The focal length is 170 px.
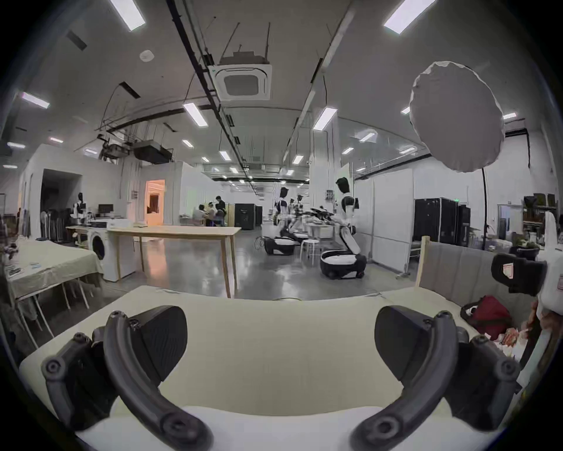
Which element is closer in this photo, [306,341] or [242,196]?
[306,341]

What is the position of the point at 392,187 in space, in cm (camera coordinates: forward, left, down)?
(252.8, -199.6, -68.9)

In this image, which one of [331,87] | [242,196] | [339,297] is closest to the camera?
[339,297]

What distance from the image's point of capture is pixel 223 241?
1.637 meters

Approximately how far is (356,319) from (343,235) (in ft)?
6.144

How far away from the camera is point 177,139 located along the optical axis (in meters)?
6.832

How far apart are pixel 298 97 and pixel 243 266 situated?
5.783 metres

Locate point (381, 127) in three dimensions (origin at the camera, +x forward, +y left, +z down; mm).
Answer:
(5928, -4568, -4532)

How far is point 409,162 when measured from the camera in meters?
5.973

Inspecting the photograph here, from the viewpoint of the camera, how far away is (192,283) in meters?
2.035

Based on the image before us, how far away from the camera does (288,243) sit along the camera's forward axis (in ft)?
12.111

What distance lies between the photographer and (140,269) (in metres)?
2.175

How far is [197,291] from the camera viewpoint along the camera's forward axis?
6.057 feet

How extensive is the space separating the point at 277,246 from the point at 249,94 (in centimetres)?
320.8

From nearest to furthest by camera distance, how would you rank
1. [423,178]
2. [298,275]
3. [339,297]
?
1. [339,297]
2. [298,275]
3. [423,178]

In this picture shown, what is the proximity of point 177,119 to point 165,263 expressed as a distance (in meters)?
6.550

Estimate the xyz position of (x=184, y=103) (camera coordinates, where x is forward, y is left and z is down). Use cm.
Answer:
(268.7, 220.5, -278.1)

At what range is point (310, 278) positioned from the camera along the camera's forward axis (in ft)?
8.028

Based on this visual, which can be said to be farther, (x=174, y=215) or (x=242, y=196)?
(x=242, y=196)

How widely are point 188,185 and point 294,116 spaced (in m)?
5.390

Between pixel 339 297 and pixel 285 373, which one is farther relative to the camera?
pixel 339 297

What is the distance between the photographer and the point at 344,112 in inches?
213.98

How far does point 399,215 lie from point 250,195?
681.6 centimetres
